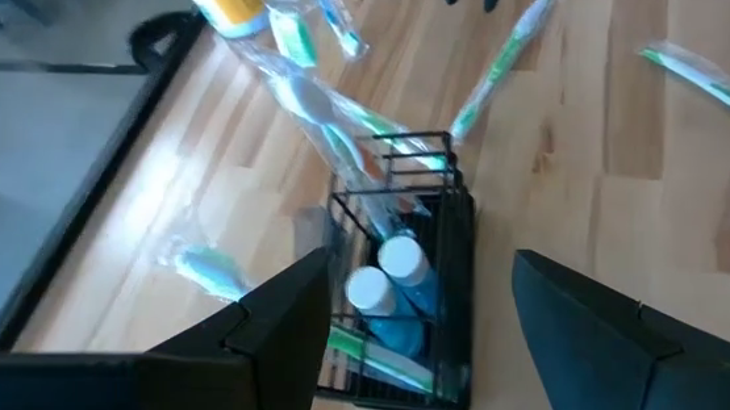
How far is point (418, 104) from the caddy located at (400, 304)?
Answer:
It comes to 9.0 inches.
Can you estimate how far point (11, 51) is from point (349, 78)?
Answer:
That's roughly 147.0 inches.
What's the depth to the caddy located at (400, 304)?
Answer:
The depth is 9.1 inches.
Depth order question: does point (418, 104) come after point (584, 151) going away from the camera? Reply YES or NO.
Answer:
YES.
What's the depth to point (175, 142)?
Answer:
I'd say 19.4 inches.
Along the viewing direction, how far away is point (11, 51)?
Answer:
It's about 121.1 inches away.
What's the range from the camera to point (170, 132)?
Answer:
Close to 19.9 inches.
